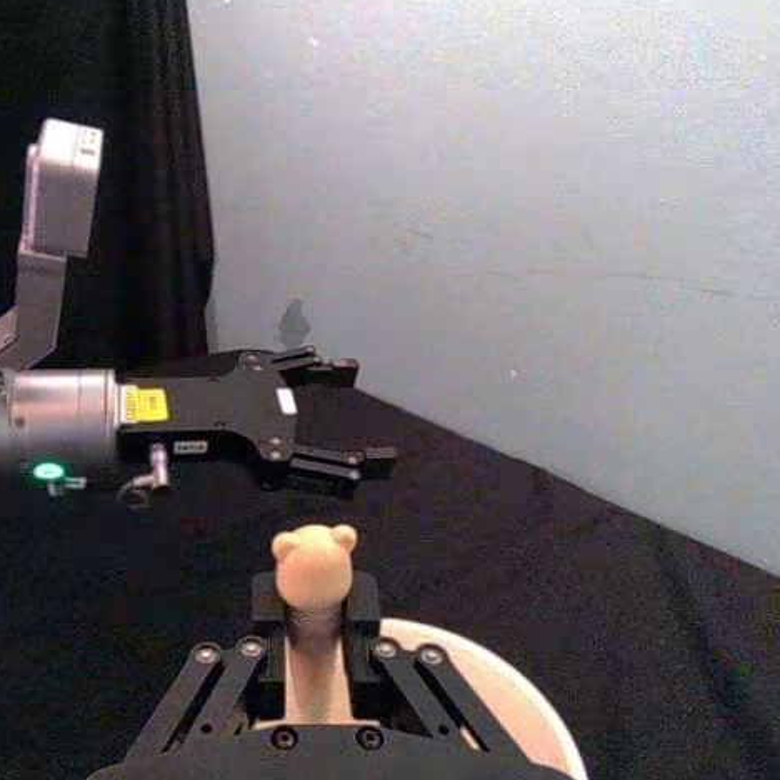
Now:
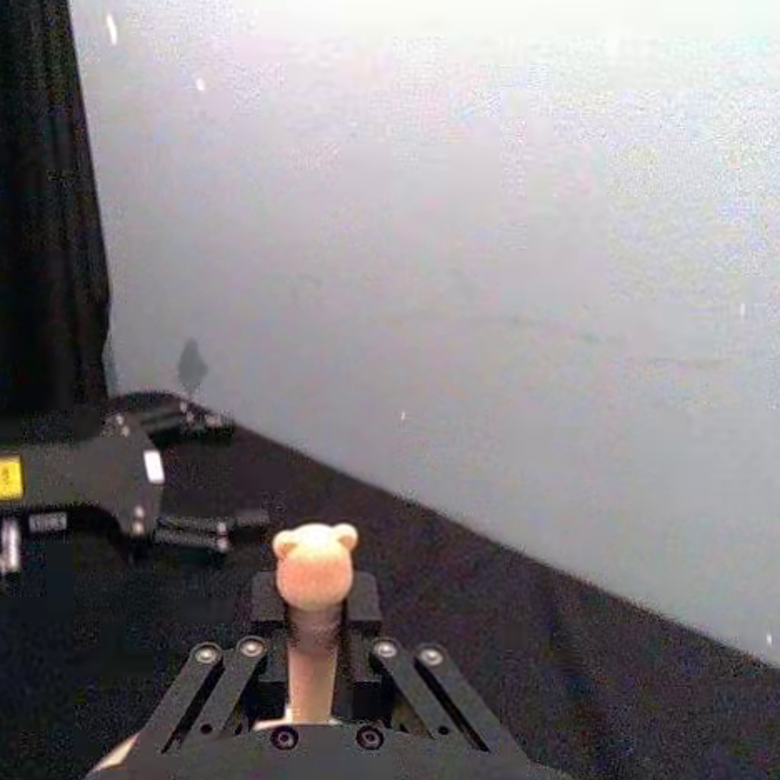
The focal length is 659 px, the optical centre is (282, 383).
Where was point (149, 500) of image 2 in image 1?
[284, 432]
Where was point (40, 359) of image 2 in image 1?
[146, 315]
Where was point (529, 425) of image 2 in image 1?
[650, 382]
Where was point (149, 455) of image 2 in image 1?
[281, 391]
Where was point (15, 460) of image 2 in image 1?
[160, 390]
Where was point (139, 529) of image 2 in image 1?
[276, 456]
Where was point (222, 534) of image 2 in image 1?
[354, 465]
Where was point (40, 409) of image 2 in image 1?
[145, 363]
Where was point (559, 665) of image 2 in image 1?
[678, 619]
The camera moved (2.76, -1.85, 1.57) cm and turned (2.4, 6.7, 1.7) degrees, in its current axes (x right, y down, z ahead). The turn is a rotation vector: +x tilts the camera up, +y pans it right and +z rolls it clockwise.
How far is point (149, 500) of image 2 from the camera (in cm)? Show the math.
In image 1: (284, 432)
Lens distortion: small
Without the rotation = (284, 432) rotated by (-2.4, -6.7, -1.7) degrees = (208, 461)
Shift in x = 208 - 149 = 59 px
Pixels from centre = 208 - 282 = -74 px
Depth = (focal length · move right - pixels from centre · move ahead) / shift = (659 · 2.76 - (-74) · 1.57) / 59 = (1818.84 - (-116.18)) / 59 = 1935.02 / 59 = 32.8 cm
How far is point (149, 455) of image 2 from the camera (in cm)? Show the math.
In image 1: (281, 391)
Lens distortion: small
Without the rotation = (281, 391) rotated by (-2.4, -6.7, -1.7) degrees = (204, 420)
Shift in x = 204 - 149 = 55 px
Pixels from centre = 204 - 282 = -78 px
Depth = (focal length · move right - pixels from centre · move ahead) / shift = (659 · 2.76 - (-78) · 1.57) / 55 = (1818.84 - (-122.46)) / 55 = 1941.3 / 55 = 35.3 cm
